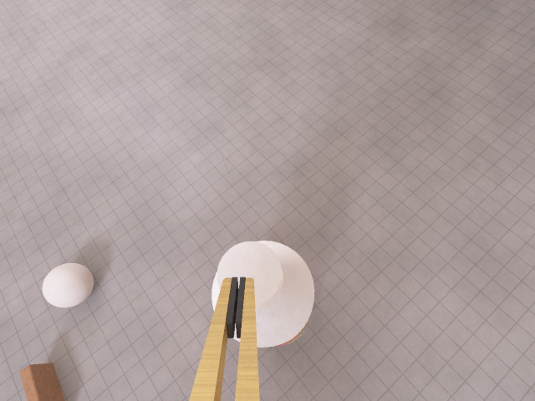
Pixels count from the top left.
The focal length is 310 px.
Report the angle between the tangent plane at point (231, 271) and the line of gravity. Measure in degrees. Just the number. 90
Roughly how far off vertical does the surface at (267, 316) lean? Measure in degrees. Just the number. 28
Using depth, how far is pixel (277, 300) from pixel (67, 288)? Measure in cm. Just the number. 24
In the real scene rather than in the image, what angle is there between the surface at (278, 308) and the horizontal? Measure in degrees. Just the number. 62
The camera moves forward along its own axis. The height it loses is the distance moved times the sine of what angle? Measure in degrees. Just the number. 65
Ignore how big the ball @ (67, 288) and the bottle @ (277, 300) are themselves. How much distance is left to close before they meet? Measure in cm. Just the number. 15
